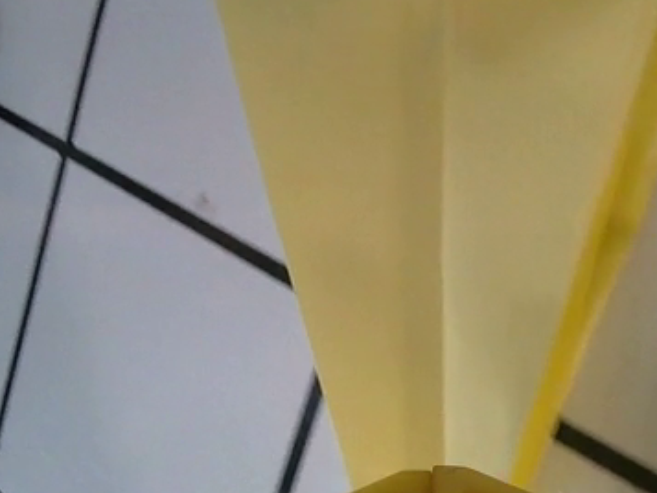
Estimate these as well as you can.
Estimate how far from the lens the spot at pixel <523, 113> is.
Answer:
106 mm
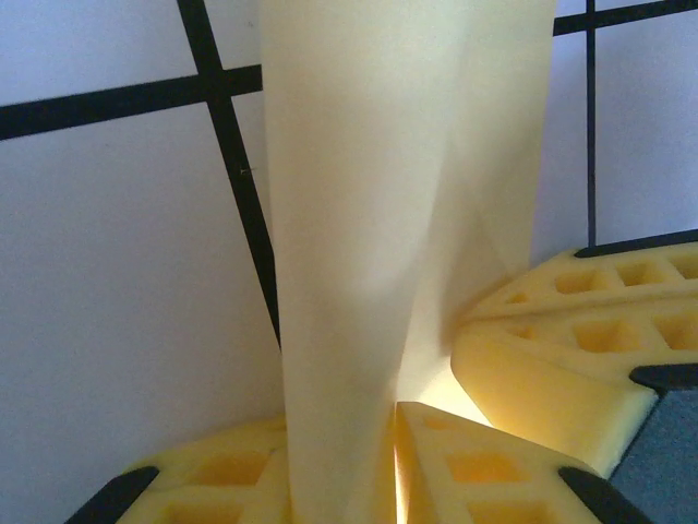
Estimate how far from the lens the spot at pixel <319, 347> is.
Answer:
75 mm
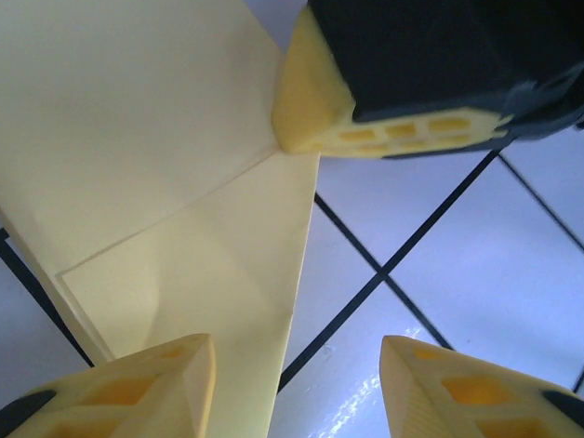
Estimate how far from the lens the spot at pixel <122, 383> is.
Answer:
71 mm
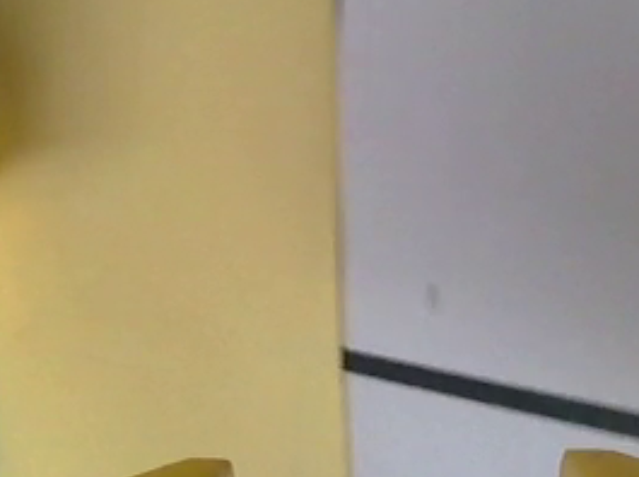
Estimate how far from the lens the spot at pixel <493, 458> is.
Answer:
150 mm
